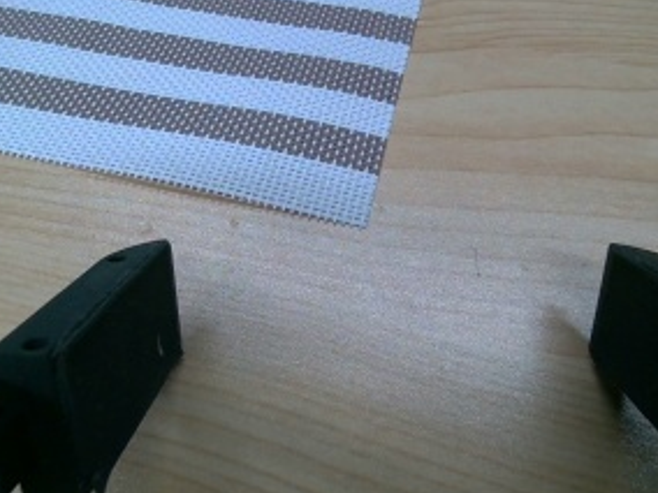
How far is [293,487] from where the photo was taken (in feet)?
0.293

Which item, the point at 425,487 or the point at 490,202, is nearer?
the point at 425,487

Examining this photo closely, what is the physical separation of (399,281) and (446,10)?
0.291 ft

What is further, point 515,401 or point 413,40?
point 413,40

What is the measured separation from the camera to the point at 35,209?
0.116m

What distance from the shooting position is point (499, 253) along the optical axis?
0.109 m

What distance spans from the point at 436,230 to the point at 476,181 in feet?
0.055

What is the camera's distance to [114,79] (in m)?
0.134

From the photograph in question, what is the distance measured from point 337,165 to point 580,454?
78 mm

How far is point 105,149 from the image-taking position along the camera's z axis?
0.406ft

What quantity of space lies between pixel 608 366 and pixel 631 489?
21mm

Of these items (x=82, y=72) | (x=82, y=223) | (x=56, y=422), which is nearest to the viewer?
(x=56, y=422)

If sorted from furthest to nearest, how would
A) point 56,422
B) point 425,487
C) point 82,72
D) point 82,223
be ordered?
point 82,72, point 82,223, point 425,487, point 56,422

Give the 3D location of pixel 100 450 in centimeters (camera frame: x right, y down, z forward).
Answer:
(-2.9, 2.6, 6.5)

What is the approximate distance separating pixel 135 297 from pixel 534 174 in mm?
92

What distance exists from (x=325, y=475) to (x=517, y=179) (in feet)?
0.255

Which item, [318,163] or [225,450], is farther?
[318,163]

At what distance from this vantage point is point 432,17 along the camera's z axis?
144 mm

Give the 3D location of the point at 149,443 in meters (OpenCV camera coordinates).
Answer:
(-0.033, 0.036, 0.093)

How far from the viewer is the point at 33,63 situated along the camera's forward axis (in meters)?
0.138

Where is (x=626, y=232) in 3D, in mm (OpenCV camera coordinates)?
(67, -3, 111)

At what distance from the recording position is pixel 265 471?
0.090m

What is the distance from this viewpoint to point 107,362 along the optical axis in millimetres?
66
